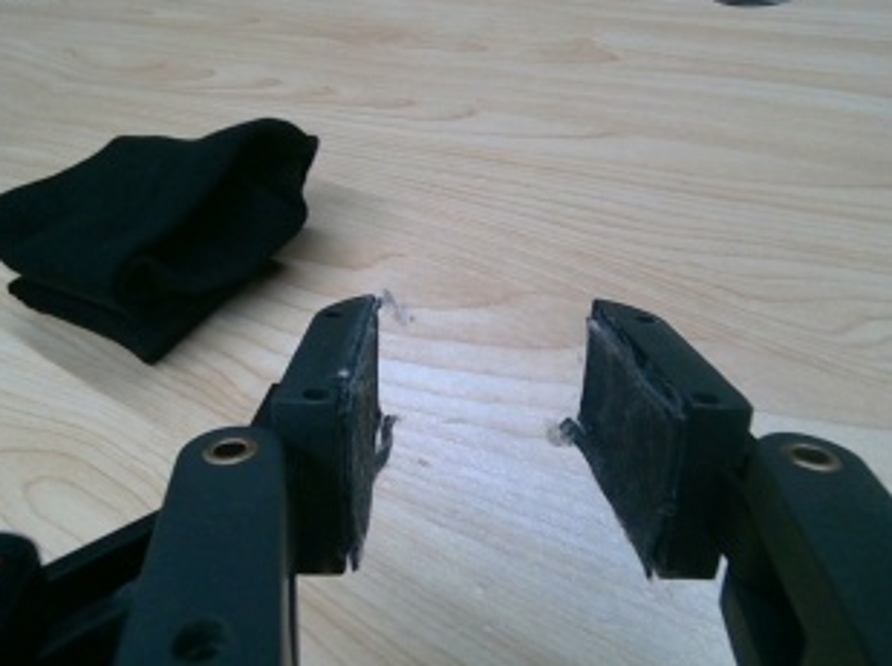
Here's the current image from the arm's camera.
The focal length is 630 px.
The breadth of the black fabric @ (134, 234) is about 4.5 inches.
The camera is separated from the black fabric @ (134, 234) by 7.6 inches.
